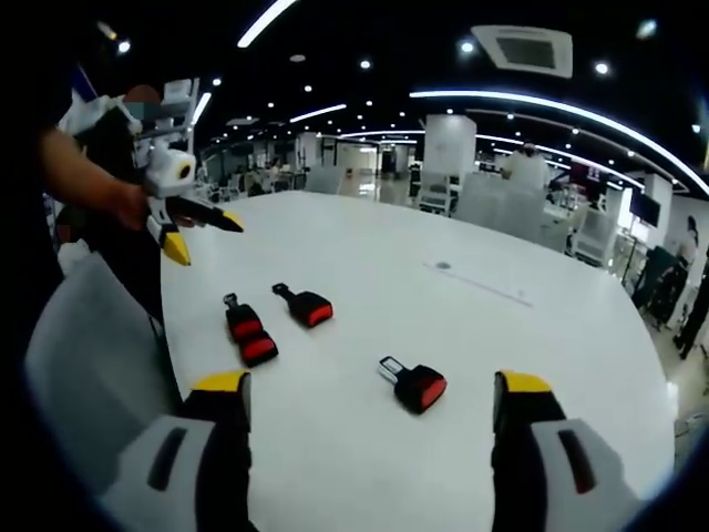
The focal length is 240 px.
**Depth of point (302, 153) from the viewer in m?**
approximately 5.71m

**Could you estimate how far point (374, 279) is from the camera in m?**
approximately 0.51m

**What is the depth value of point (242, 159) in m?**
approximately 5.19m

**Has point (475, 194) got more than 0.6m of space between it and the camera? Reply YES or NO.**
YES

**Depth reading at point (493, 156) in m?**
approximately 5.13m

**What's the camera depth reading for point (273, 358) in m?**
approximately 0.29m

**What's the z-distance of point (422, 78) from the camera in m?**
approximately 2.98m

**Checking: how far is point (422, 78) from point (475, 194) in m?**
approximately 3.62m

